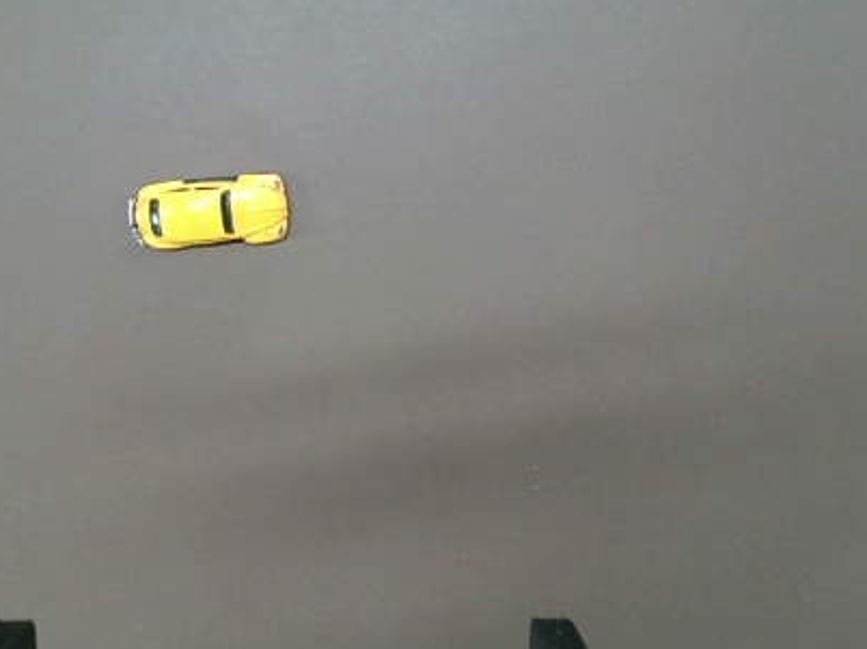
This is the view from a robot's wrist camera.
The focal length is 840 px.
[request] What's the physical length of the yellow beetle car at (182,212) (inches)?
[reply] Approximately 4.3 in.
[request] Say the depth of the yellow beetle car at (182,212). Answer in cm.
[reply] It's about 55.9 cm away.
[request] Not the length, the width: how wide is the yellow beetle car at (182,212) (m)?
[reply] About 0.044 m, judging by the image.
